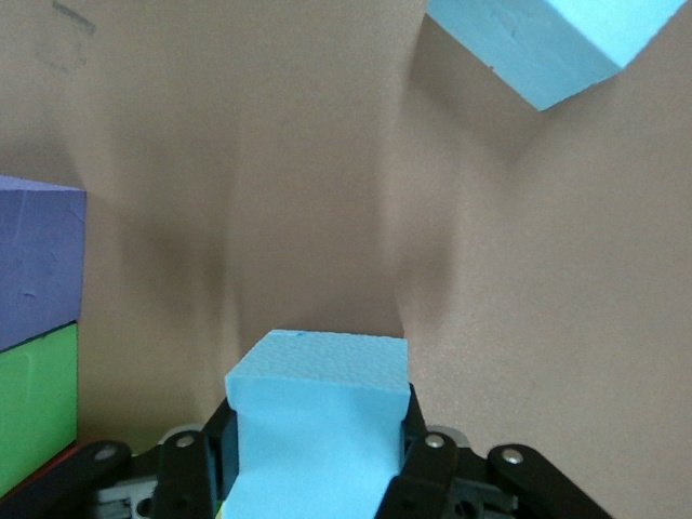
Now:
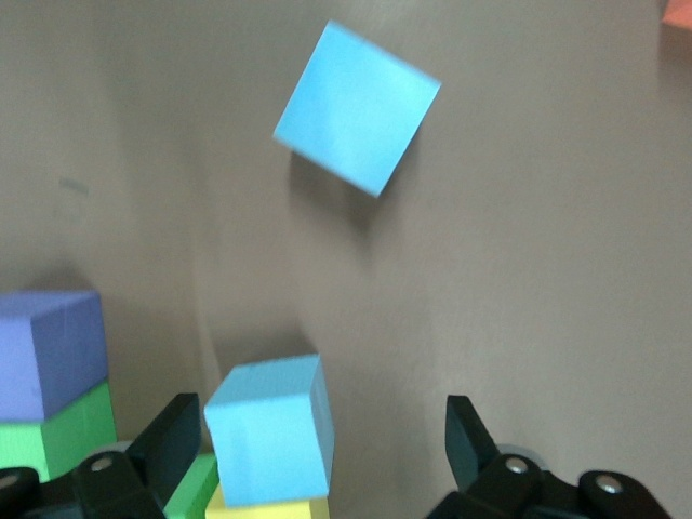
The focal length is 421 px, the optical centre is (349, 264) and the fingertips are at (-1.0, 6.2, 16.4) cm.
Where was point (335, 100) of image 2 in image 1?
out of view
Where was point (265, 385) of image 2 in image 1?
[327, 362]
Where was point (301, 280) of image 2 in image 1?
[396, 220]
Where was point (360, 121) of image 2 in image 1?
out of view
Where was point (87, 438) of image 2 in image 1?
[28, 405]
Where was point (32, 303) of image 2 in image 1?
out of view
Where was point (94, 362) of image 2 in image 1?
[60, 293]
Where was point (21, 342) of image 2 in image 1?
out of view
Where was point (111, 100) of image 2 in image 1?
out of view
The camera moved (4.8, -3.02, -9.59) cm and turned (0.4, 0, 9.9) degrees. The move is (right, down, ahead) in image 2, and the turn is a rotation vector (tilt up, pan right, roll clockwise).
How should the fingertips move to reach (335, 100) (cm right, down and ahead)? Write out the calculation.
Same point in image 1: out of view, so can't triangulate
Estimated depth ≈ 19.9 cm
Right of the camera = (x - centre x) * depth / focal length = (335 - 349) * 19.9 / 421 = -0.7 cm
Down from the camera = (y - centre y) * depth / focal length = (100 - 264) * 19.9 / 421 = -7.8 cm
From the fingertips = (right, down, depth) - fingertips = (-0.7, -7.8, 19.9) - (-1.0, 6.2, 16.4) = (0.3, -14.0, 3.5) cm
Is that point where the fingertips would close? no
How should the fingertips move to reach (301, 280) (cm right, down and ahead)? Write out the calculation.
Same point in image 1: (396, 220)
Lens distortion: small
With the camera's turn undone = (396, 220) rotated by (-0.4, 0, -9.9) degrees = (388, 216)
Disparity in x = 388 - 301 = 87 px
Pixels from centre = 388 - 349 = 39 px
Depth = (focal length * move right - pixels from centre * move ahead) / disparity = (421 * 4.8 - 39 * (-9.59)) / 87 = (2020.8 - (-374.01)) / 87 = 2394.81 / 87 = 27.5 cm
Right of the camera = (x - centre x) * depth / focal length = (301 - 349) * 27.5 / 421 = -3.1 cm
Down from the camera = (y - centre y) * depth / focal length = (280 - 264) * 27.5 / 421 = 1.0 cm
From the fingertips = (right, down, depth) - fingertips = (-3.1, 1.0, 27.5) - (-1.0, 6.2, 16.4) = (-2.1, -5.2, 11.1) cm
Is that point where the fingertips would close? no
